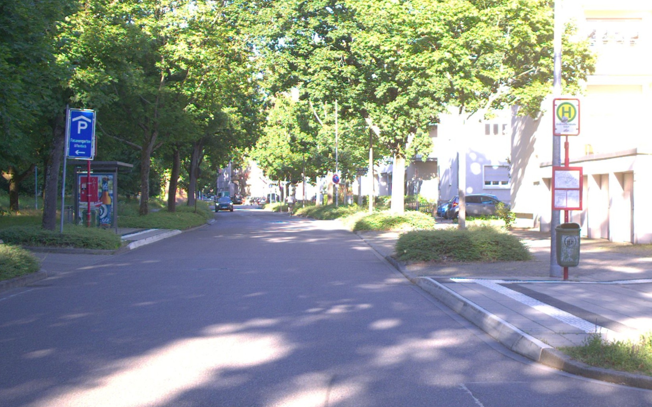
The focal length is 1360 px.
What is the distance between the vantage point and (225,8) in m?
57.7

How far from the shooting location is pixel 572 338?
13.0 meters

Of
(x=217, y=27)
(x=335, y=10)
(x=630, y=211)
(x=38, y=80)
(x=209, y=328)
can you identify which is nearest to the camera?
(x=209, y=328)

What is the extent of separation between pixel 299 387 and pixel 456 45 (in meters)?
20.2

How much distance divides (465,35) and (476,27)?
2.32 metres

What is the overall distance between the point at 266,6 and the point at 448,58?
2364 centimetres

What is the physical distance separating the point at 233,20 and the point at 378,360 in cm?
4723

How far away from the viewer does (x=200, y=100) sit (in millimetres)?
58357

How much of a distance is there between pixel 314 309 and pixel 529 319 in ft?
12.2

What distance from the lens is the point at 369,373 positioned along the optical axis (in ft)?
37.6

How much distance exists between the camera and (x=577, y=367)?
11.6m

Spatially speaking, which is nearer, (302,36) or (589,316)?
(589,316)

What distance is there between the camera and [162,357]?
40.3 ft

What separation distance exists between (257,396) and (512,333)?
473 centimetres

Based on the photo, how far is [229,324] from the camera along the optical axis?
15.5 metres

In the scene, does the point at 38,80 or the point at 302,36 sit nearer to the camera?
the point at 38,80

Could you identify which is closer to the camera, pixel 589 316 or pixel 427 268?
pixel 589 316

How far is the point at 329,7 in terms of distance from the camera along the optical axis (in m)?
51.7

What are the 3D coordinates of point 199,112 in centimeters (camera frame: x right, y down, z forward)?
(-539, -383, 5795)

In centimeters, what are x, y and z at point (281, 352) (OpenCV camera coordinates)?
(-42, 140, 1284)

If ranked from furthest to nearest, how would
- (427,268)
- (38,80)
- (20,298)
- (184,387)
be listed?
1. (427,268)
2. (38,80)
3. (20,298)
4. (184,387)

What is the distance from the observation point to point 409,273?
2673 cm

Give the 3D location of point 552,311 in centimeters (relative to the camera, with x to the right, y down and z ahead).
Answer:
(266, 126, 1600)
